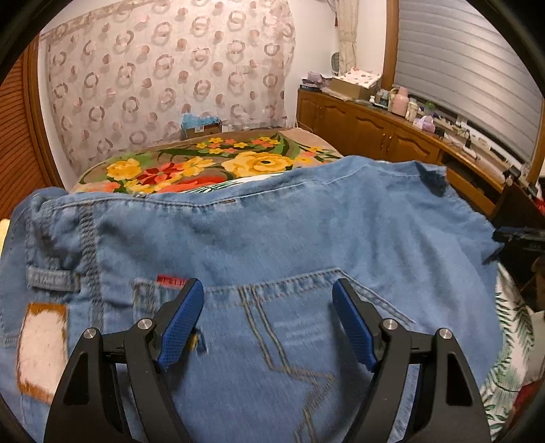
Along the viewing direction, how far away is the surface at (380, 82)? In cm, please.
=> Roughly 124.6 cm
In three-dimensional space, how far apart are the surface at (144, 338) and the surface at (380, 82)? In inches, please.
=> Roughly 79.1 in
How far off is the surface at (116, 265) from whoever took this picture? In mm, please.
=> Roughly 104 mm
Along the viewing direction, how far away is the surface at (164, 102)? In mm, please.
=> Roughly 1308 mm
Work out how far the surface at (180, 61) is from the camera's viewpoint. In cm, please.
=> Roughly 113.8 cm
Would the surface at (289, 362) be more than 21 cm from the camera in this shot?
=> No
